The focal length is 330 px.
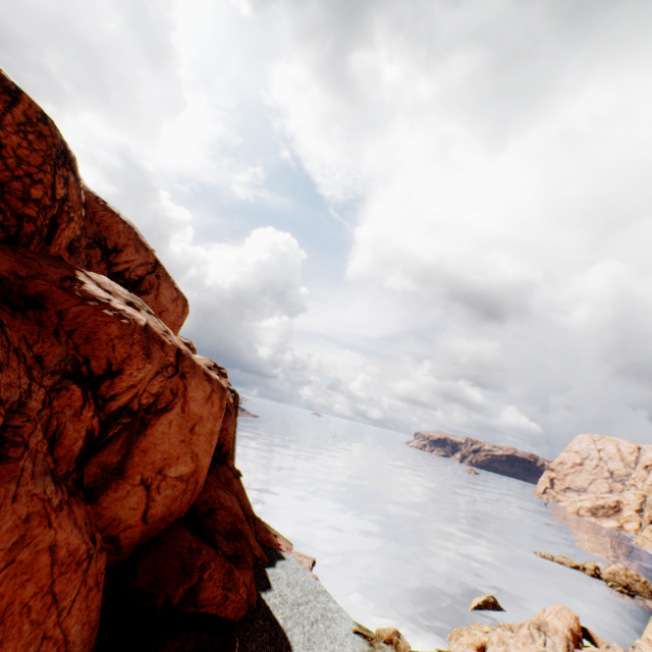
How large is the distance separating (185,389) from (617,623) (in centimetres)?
4736

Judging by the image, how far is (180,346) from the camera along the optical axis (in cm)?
2023

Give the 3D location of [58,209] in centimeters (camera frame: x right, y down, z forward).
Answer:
(-1230, -537, 1500)

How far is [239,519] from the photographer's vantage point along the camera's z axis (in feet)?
74.6

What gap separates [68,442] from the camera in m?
11.5

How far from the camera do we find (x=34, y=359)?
34.8 feet

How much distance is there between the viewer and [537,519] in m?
77.0

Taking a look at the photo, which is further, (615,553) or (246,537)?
(615,553)

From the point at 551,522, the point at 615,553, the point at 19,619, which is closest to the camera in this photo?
the point at 19,619

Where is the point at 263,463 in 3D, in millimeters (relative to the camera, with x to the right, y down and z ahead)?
(-12660, 27688, 65875)

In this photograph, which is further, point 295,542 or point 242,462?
point 242,462

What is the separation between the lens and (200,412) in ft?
69.8

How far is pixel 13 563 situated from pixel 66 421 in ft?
15.1

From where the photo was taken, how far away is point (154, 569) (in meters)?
16.4

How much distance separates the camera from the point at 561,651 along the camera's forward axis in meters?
16.7

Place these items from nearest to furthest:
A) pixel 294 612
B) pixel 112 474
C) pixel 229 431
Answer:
pixel 112 474
pixel 294 612
pixel 229 431

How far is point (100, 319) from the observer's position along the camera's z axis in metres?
13.2

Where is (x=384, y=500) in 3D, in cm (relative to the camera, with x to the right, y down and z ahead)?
(1064, 3172, 5919)

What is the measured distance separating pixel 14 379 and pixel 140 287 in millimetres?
22763

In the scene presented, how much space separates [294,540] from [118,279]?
30.0 metres

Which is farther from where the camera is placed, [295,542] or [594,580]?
[594,580]

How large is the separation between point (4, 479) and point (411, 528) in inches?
1994

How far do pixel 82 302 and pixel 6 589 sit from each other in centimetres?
926
